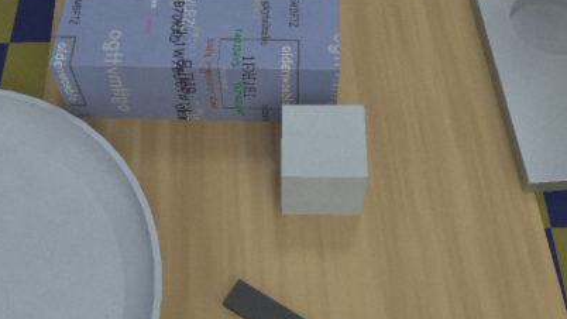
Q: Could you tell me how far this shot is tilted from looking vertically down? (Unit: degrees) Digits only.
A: 30
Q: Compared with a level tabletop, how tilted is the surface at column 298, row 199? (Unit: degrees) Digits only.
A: 90
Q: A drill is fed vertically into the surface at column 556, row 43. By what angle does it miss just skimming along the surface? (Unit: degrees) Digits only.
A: 90
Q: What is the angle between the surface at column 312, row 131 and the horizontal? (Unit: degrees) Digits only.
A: 0
